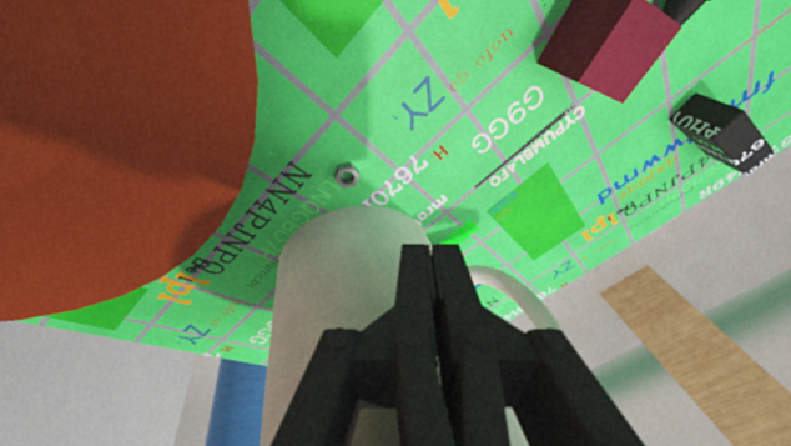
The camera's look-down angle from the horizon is 48°.
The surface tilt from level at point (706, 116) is 90°.
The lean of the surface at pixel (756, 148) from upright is 90°.
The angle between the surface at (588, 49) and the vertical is 0°.
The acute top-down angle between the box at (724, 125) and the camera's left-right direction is 28°.
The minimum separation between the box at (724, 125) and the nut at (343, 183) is 167 millimeters.
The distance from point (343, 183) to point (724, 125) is 179 millimeters.
